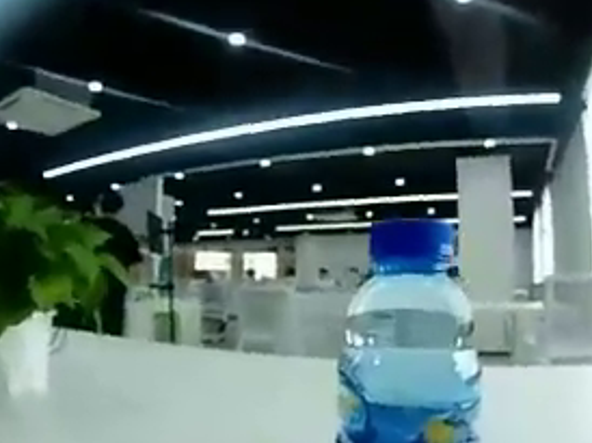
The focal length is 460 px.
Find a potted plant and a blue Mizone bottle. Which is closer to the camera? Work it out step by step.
Potted plant: pixel (5, 260), depth ≈ 49.3 cm
Blue Mizone bottle: pixel (409, 364), depth ≈ 18.7 cm
Depths: 18.7 < 49.3
Closer to the camera: blue Mizone bottle
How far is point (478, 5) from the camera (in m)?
2.743
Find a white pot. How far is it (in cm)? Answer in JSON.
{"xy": [9, 368], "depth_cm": 54.2}
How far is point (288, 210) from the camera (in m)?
4.958
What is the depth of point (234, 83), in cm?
365.6
